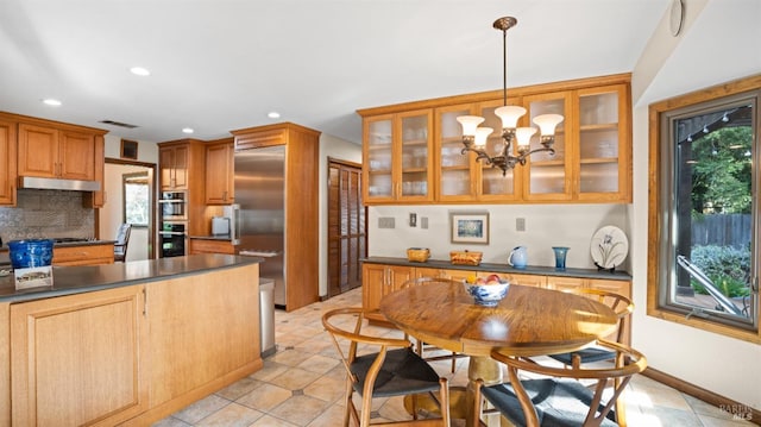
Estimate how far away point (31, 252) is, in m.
1.863
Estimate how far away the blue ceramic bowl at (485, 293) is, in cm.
207.8
